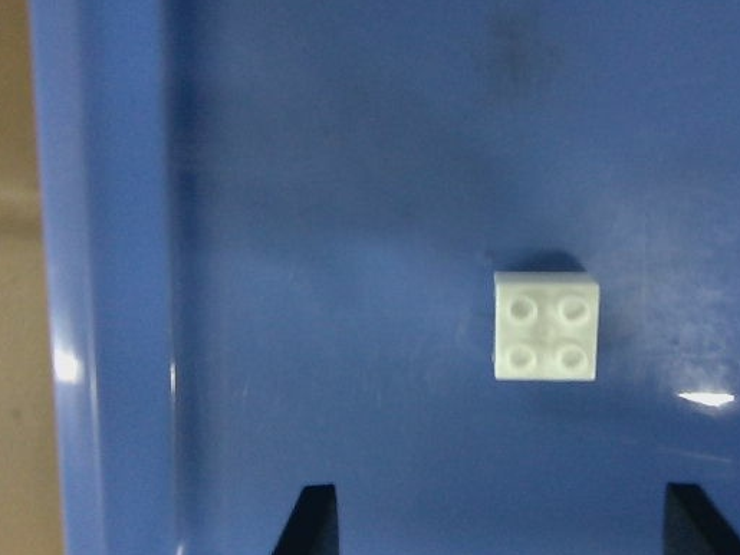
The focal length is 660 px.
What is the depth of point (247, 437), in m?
0.265
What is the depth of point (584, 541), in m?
0.273
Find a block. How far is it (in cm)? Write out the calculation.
Pixel: (546, 312)
Edge pixels: (546, 273), (546, 380)
Span in the image = 380 - 273 = 107 px
Actual span ≈ 3.9 cm
Distance = focal length · actual span / span in the image = 660 · 3.9 / 107 = 24.1 cm
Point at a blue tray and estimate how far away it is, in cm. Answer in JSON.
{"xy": [311, 124], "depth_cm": 23.7}
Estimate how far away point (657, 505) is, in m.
0.271
